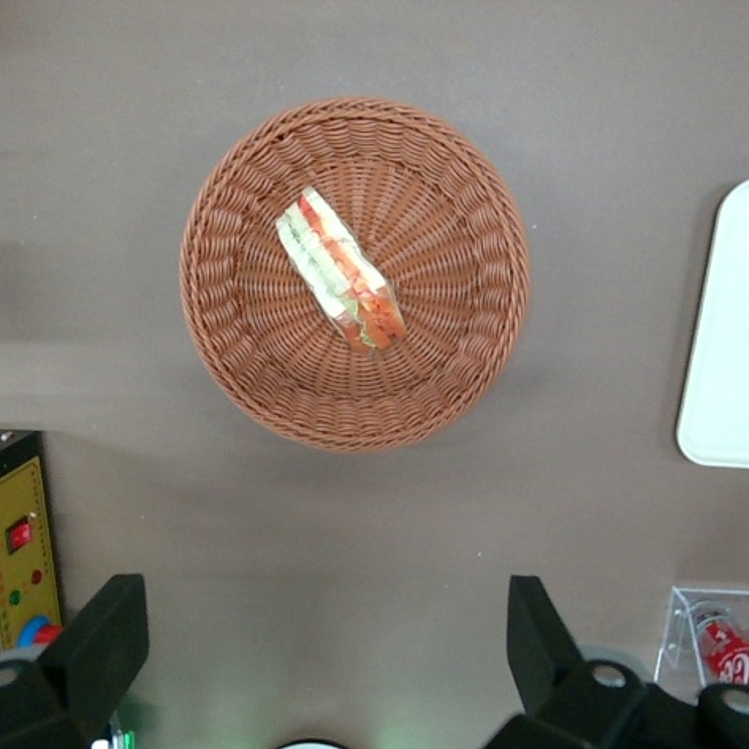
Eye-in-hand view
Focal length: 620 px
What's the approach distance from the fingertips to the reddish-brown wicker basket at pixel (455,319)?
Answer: 0.413 m
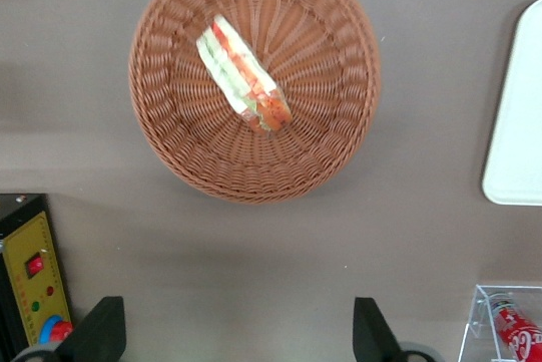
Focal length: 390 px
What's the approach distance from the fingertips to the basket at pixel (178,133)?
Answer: 0.357 m
